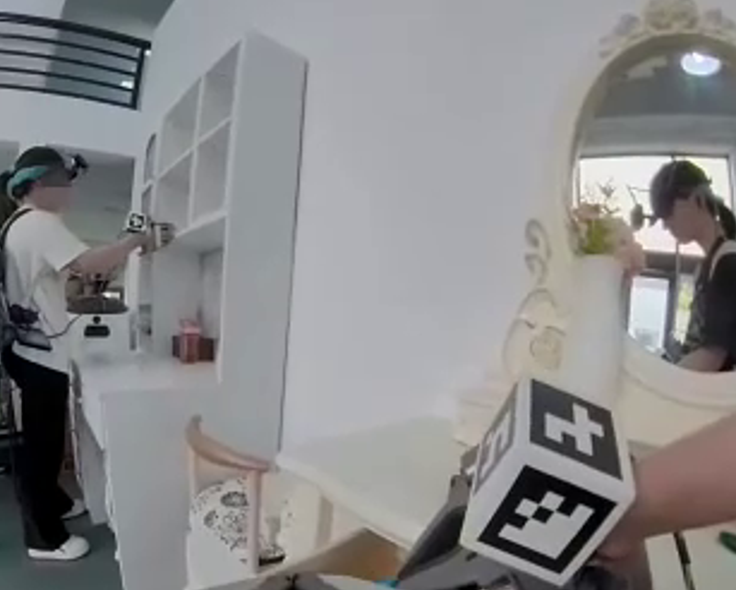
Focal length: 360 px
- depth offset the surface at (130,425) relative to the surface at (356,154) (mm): -320
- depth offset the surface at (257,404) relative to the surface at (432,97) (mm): 155
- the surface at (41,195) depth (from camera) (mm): 1030
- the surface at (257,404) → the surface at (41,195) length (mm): 1112
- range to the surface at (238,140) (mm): 1070
